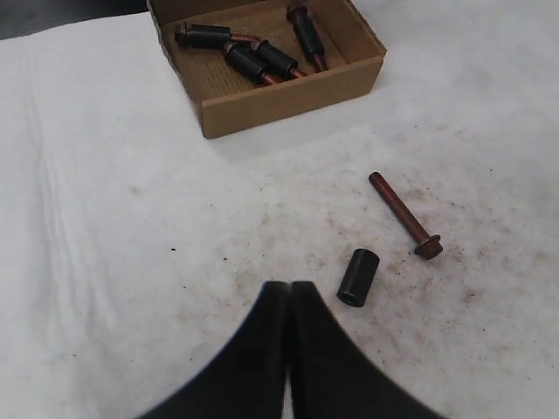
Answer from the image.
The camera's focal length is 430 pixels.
Let me check the distance from the spot at (x=350, y=73) to the bare bolt near (x=403, y=216). Use centimeters. A rough figure will do. Answer in a sentence.
Answer: It comes to 12 centimetres.
From where this photo was taken, how far away is the bare bolt near (x=403, y=216) in centimeters? A rough figure will do. Tell me briefly.
Answer: Around 30 centimetres.
Which would the camera see as farther away: the loose sleeve near (x=357, y=278) or the spot at (x=350, y=73)? Tell me briefly.
Answer: Probably the spot at (x=350, y=73).
Please tell me the depth of the bench near (x=132, y=263) as seen from the camera. Use centimeters. A rough figure will do. Tell me briefly.
Answer: Estimated at 28 centimetres.
Range to the spot at (x=306, y=53) in centimeters? A rough figure will do. Answer in a sentence.
Answer: The depth is 39 centimetres.
